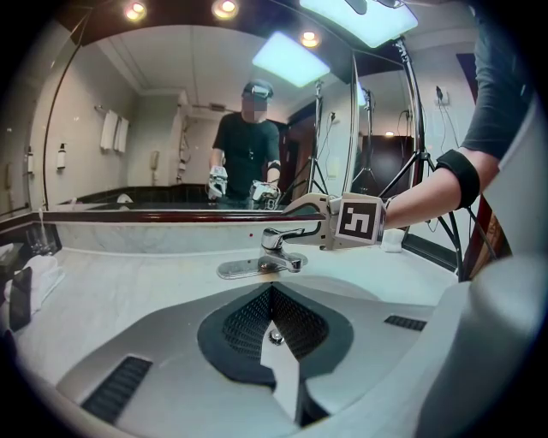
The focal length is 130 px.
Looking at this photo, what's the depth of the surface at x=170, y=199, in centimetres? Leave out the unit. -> 143.5
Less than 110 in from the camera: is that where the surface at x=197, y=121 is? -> yes
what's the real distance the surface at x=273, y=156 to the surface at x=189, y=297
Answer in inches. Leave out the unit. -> 33.6
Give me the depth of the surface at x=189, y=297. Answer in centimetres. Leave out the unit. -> 20.8
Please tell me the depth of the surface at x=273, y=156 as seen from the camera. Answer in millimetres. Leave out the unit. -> 815
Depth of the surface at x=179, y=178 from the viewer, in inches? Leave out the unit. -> 66.8
